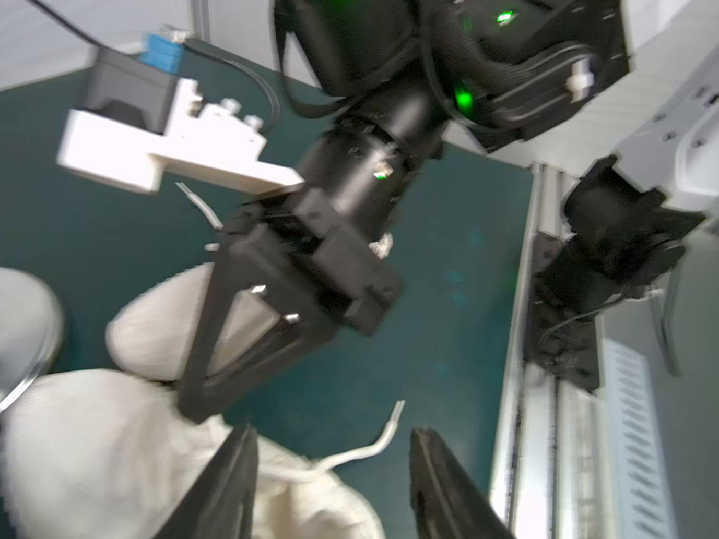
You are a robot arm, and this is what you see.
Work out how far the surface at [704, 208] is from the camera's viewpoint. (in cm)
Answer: 28.6
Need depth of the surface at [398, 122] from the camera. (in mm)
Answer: 169
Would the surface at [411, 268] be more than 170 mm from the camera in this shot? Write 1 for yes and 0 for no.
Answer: 1
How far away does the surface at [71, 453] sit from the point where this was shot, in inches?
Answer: 7.5
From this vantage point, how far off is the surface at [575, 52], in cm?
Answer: 15.5
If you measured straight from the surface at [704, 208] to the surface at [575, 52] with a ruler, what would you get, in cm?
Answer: 21.8
